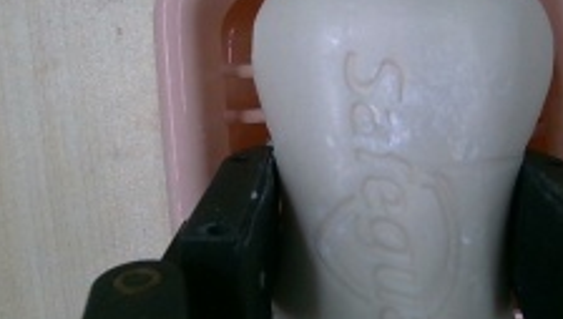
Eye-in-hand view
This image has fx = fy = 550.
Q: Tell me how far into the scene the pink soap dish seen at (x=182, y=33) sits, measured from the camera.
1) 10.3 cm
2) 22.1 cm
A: 1)
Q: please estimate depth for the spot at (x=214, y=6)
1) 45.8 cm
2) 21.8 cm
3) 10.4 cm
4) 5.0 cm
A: 3)
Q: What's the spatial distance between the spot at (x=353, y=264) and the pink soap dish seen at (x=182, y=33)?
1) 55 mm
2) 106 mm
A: 1)
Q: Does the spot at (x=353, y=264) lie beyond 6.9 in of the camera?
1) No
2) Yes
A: 1)
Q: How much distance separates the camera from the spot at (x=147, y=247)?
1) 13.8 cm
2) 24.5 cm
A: 1)
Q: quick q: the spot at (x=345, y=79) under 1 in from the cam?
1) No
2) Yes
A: 1)
